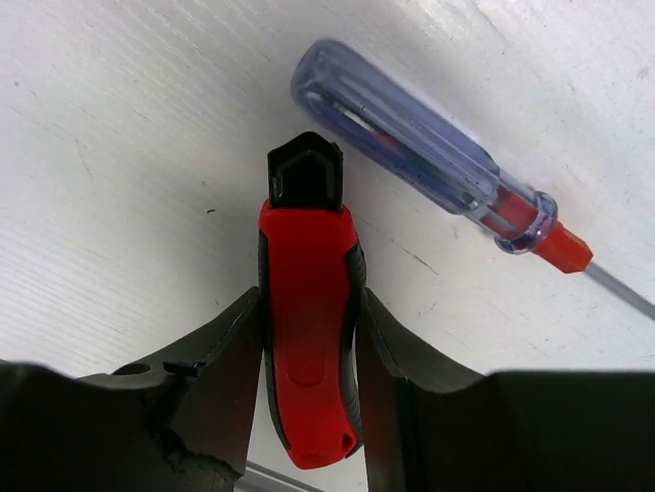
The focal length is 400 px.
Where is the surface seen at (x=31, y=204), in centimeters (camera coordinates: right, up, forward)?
(-9.7, 1.6, 13.0)

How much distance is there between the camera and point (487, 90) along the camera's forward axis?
10.8 centimetres

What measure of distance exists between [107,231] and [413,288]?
10.9 centimetres

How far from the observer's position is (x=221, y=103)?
110 millimetres

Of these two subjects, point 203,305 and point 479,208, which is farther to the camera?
point 203,305

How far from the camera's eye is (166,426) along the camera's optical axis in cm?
5.4

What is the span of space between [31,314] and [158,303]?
0.054 meters

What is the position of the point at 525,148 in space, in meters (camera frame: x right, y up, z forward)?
(0.058, 0.030, 0.117)

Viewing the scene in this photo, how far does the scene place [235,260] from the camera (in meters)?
0.142

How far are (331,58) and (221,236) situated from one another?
0.220 ft

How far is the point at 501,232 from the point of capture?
0.379ft

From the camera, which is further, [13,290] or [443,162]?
[13,290]

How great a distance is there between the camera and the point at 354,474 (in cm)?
22.7

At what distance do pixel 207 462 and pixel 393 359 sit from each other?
41 millimetres

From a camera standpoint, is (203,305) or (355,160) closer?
(355,160)

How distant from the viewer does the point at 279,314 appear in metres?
0.122

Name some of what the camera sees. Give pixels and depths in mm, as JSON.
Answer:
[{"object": "red-and-black utility knife", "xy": [305, 308], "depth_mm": 121}, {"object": "blue-handled screwdriver", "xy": [409, 144], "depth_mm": 101}]

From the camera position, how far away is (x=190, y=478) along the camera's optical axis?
7.1 centimetres
